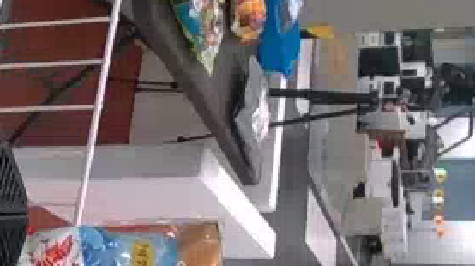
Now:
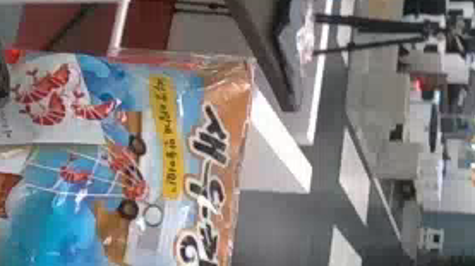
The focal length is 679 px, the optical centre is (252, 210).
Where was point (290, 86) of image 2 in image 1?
[249, 162]
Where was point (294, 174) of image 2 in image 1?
[258, 241]
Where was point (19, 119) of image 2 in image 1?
out of view
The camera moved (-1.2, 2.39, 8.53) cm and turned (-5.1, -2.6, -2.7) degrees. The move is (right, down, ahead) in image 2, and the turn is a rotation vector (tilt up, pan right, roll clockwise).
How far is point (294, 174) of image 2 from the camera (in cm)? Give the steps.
Same point in image 1: (258, 241)
Lens distortion: small
Corrected for the turn = (258, 241) rotated by (5.1, 2.6, 2.7) degrees = (289, 182)
Disparity in y = 182 − 174 = 8 px, too small to triangulate
Depth ≈ 218.7 cm
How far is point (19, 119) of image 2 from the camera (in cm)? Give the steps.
Same point in image 1: out of view, so can't triangulate
Depth ≈ 16.0 cm
